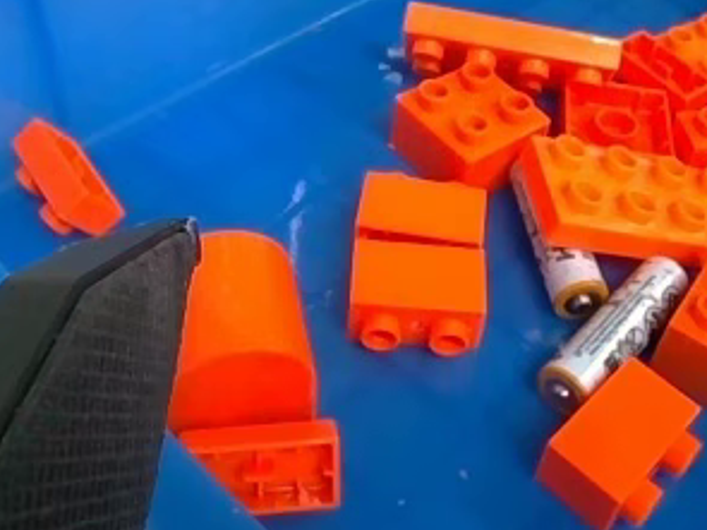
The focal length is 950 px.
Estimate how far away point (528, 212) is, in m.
0.243
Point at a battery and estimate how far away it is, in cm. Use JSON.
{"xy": [641, 305], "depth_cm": 21.7}
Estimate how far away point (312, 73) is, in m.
0.285
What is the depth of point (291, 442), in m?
0.183
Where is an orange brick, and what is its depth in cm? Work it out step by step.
Position in the image: (605, 461)
Endpoints: (573, 509), (672, 389)
Size in pixels = √((672 − 573)² + (509 − 389)²) = 156 px
True size ≈ 3.3 cm
Distance from the camera = focal length × true size ÷ size in pixels = 950 × 3.3 ÷ 156 = 20.1 cm
